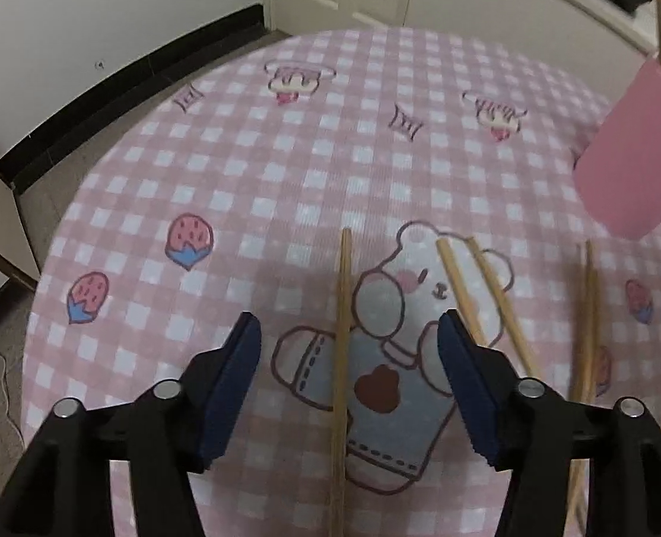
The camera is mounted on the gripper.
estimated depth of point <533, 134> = 228 millimetres.
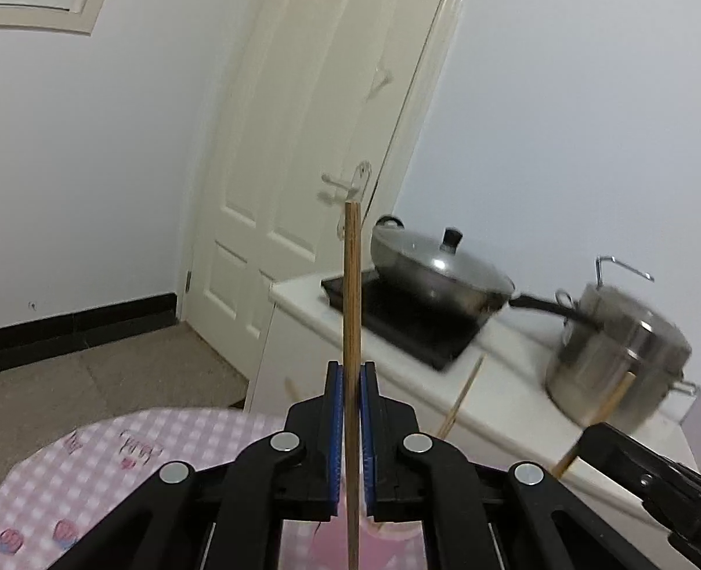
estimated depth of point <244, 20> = 1213 millimetres.
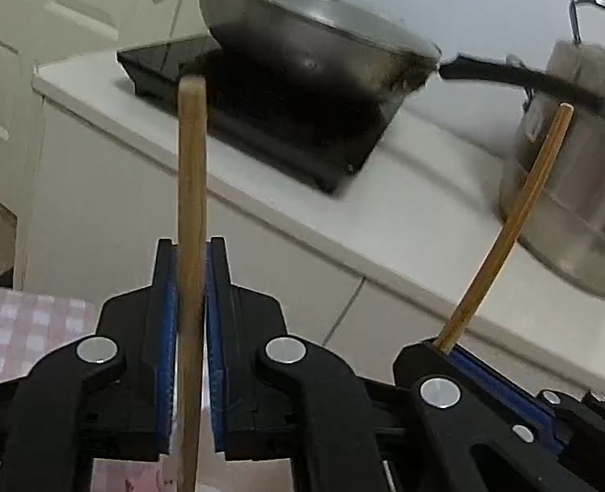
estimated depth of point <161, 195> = 459 millimetres.
